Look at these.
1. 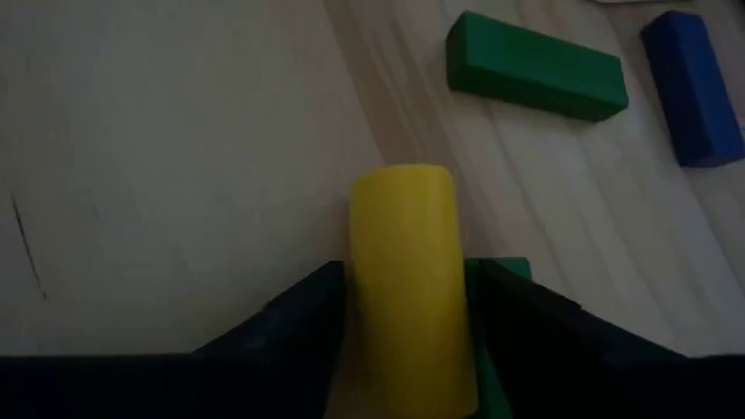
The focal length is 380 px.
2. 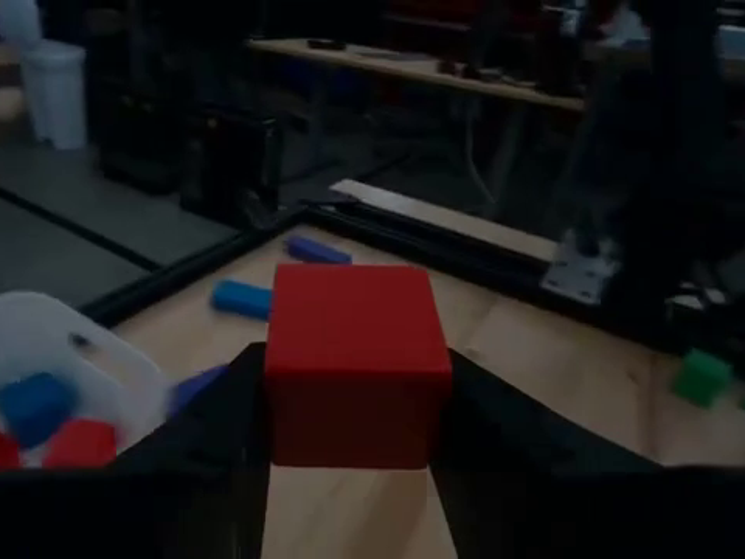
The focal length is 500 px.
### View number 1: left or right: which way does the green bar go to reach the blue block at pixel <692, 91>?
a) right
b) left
a

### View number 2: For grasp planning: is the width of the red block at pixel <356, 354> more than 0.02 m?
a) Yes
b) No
a

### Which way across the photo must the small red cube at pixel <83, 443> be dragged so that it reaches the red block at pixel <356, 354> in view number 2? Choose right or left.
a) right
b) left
a

